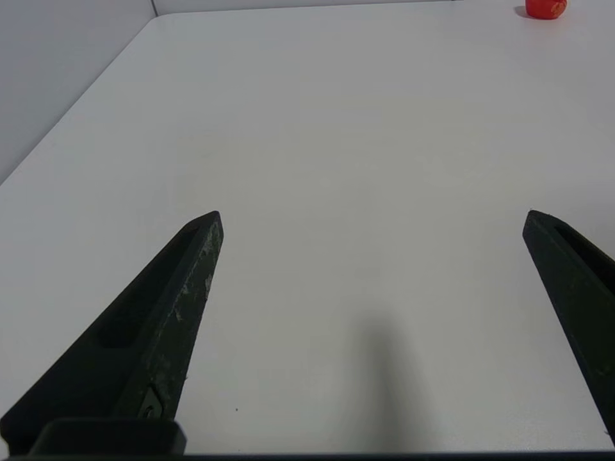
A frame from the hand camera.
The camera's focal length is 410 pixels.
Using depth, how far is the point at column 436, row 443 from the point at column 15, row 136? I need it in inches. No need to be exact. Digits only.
14

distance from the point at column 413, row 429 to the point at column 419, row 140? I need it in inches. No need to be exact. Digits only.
8

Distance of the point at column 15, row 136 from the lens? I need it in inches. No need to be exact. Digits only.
13

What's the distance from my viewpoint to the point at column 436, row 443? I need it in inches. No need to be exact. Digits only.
7

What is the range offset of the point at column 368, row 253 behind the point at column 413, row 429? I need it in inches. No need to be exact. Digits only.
3

